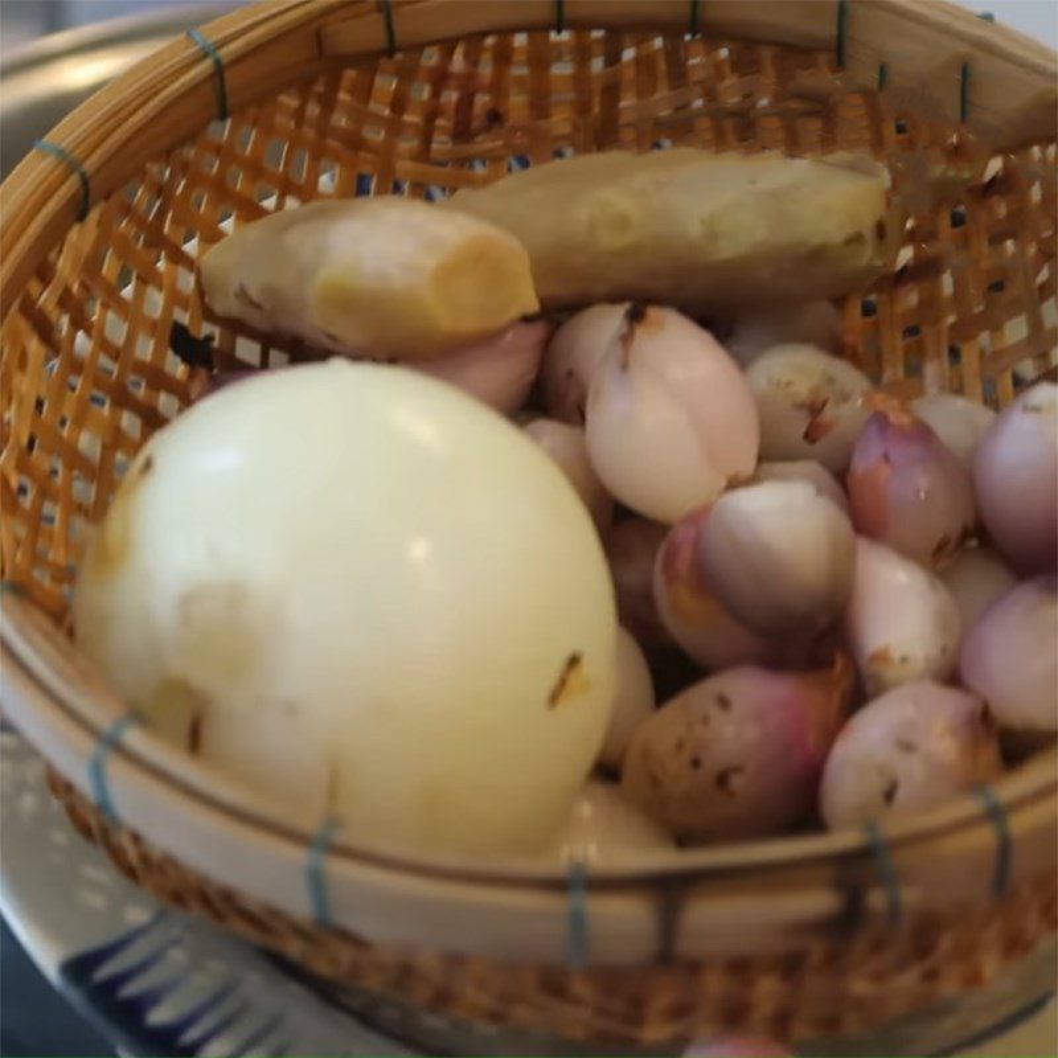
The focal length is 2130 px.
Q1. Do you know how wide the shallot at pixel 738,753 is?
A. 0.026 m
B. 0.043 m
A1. A. 0.026 m

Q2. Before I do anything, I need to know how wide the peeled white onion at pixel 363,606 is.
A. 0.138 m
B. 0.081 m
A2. B. 0.081 m

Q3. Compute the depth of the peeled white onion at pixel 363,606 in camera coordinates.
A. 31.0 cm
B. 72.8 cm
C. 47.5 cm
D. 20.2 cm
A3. A. 31.0 cm

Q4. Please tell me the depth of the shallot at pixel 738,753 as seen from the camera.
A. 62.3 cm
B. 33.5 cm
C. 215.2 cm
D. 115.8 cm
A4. B. 33.5 cm

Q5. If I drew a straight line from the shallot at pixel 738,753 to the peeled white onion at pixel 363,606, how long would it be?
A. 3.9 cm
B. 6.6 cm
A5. B. 6.6 cm

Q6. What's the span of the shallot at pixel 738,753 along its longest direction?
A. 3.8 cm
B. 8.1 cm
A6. A. 3.8 cm

